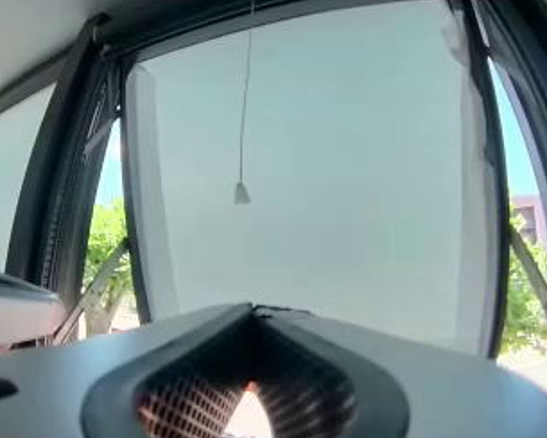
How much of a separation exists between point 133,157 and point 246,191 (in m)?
0.320

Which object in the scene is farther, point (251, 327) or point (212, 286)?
point (212, 286)

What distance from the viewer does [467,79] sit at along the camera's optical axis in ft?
1.326

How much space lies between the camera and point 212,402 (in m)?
0.084

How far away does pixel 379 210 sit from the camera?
19.67 inches

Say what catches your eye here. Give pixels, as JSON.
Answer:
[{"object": "cord", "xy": [241, 189]}]

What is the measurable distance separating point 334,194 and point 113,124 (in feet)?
1.841

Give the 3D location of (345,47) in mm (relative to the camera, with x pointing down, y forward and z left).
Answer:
(-335, 468, -150)

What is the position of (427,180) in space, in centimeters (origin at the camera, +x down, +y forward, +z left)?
(-6.3, 46.7, -28.5)

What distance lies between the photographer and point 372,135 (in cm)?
48.3

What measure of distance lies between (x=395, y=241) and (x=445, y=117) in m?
0.249

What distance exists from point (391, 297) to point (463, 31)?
520 mm

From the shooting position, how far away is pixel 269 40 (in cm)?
50.4

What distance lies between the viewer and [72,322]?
47.6 cm

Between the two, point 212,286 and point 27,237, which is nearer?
point 27,237

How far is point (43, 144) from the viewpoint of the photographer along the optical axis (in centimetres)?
44.8

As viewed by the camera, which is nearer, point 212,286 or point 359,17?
point 359,17

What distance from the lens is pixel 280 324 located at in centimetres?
9.8
